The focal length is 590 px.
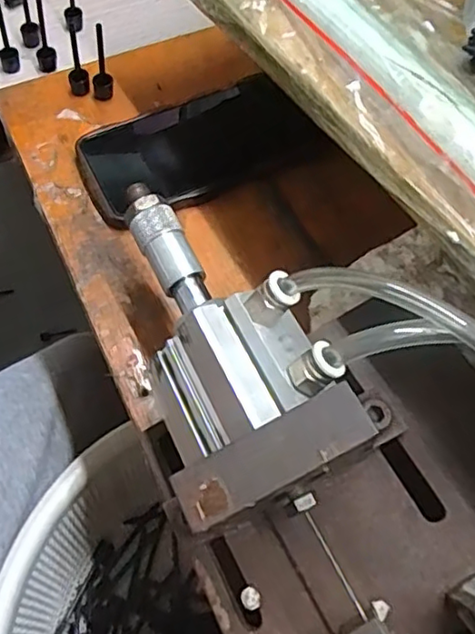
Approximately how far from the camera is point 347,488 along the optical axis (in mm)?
278

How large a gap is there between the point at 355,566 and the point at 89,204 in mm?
239

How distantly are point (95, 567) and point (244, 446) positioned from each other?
1.270ft

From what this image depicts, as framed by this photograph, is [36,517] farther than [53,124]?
Yes

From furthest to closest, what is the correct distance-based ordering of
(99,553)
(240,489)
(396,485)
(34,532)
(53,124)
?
(99,553)
(34,532)
(53,124)
(396,485)
(240,489)

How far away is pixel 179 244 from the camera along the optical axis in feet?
0.918

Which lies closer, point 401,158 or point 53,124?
point 401,158

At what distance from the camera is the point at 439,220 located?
0.227 meters

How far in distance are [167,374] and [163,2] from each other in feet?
1.190

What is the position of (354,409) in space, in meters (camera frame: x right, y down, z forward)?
(0.037, 0.028, 0.216)

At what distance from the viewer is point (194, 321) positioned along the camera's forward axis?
243mm

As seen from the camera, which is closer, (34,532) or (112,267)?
(112,267)

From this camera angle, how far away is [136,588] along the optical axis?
1.779 ft

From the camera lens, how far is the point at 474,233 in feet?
0.732

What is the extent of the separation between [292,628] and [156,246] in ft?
0.533

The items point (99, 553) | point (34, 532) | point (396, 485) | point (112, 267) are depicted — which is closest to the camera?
point (396, 485)

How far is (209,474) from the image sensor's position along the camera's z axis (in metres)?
0.217

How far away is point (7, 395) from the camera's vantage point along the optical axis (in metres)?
0.483

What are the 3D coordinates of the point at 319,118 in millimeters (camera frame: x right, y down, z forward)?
(36, -88, 256)

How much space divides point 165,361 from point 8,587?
0.275 meters

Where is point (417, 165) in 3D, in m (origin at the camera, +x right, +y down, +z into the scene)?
(0.068, -0.059, 0.231)

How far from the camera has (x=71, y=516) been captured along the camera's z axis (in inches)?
19.88

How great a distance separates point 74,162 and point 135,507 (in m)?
0.329
